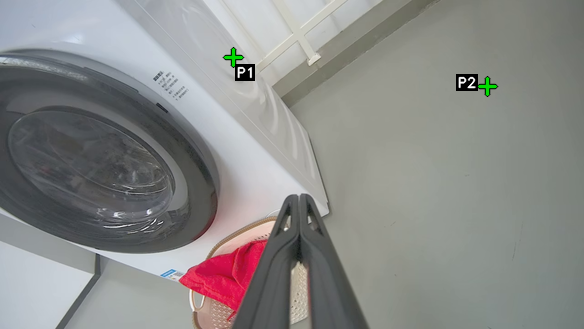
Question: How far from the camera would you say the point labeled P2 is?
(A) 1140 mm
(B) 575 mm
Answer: (B)

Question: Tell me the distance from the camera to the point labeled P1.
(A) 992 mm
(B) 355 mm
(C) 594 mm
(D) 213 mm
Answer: (C)

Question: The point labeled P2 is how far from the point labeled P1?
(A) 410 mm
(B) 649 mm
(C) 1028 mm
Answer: (B)

